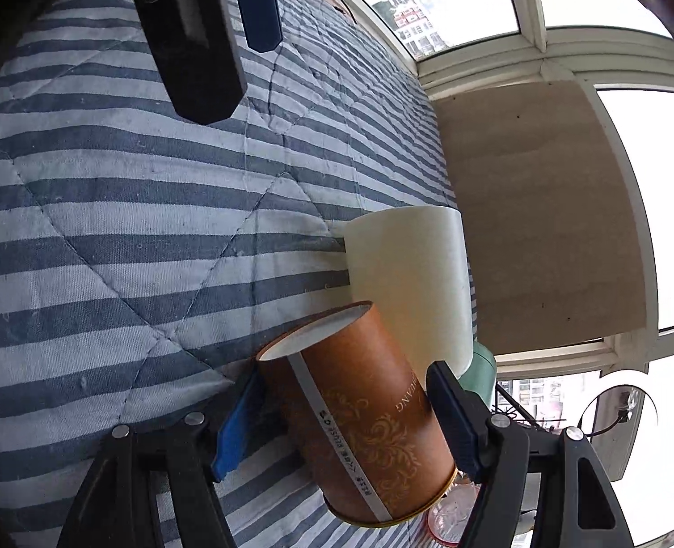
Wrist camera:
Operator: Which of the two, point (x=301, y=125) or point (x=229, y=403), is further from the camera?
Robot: point (x=301, y=125)
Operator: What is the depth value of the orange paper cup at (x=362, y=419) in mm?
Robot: roughly 81mm
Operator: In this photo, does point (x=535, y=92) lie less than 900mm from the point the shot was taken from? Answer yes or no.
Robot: yes
